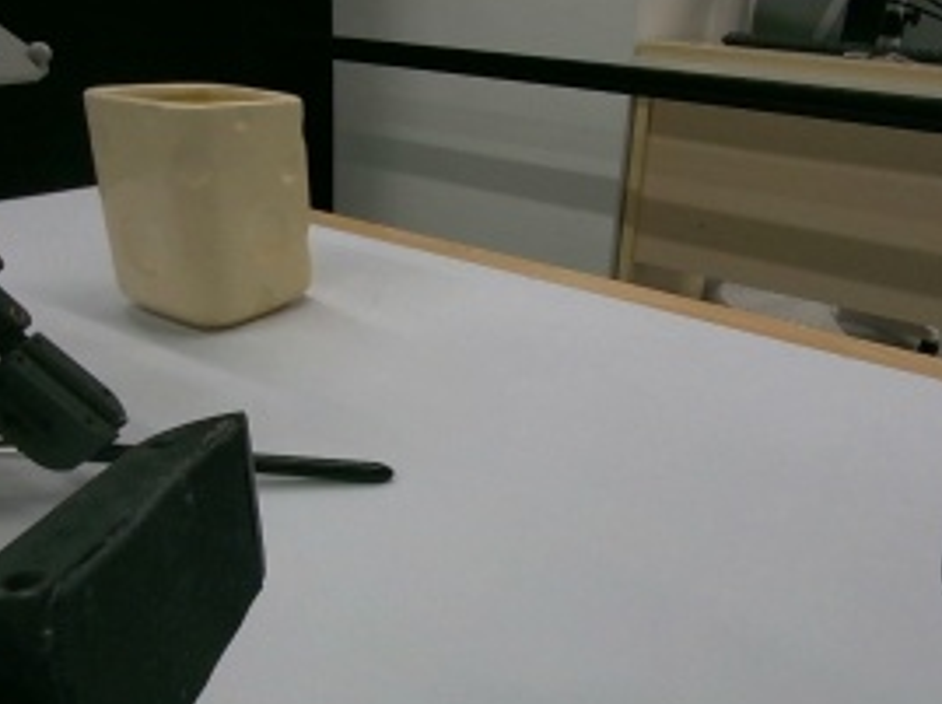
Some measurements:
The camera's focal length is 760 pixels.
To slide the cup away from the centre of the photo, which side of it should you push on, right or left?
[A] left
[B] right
B
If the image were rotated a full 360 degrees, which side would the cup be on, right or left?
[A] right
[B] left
B
